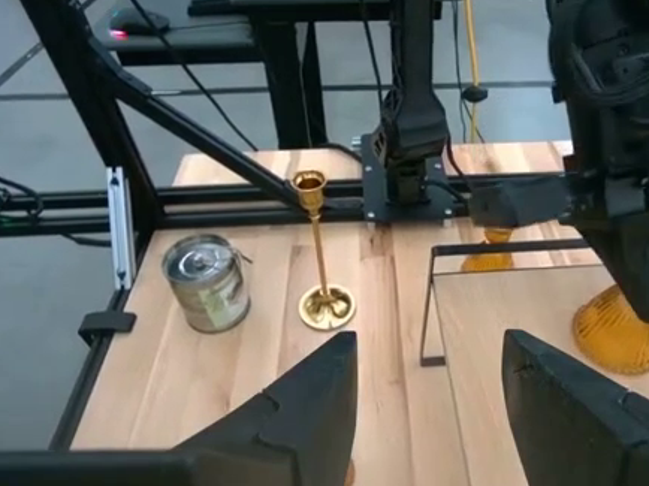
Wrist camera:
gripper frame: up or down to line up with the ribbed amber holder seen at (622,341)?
down
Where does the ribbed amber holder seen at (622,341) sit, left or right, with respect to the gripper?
right
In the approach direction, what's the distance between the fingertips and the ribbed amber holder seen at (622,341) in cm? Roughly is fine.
23 centimetres
